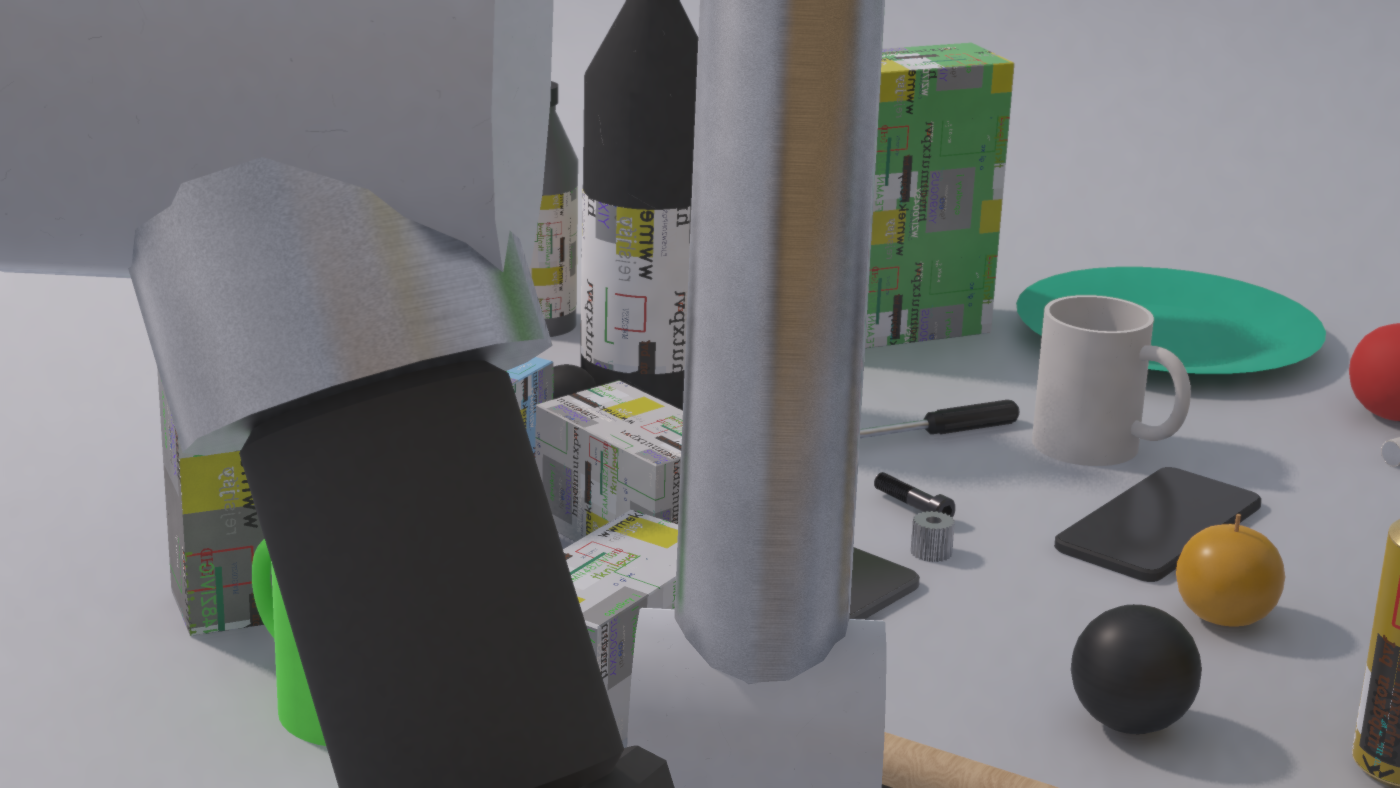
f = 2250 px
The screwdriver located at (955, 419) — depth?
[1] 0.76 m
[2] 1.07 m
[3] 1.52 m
3
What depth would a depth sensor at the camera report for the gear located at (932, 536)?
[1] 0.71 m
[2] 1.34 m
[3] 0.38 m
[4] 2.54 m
2
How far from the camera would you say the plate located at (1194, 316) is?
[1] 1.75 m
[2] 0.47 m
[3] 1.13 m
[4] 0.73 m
1
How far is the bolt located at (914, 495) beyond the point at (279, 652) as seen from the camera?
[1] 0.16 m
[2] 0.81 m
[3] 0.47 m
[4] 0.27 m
4
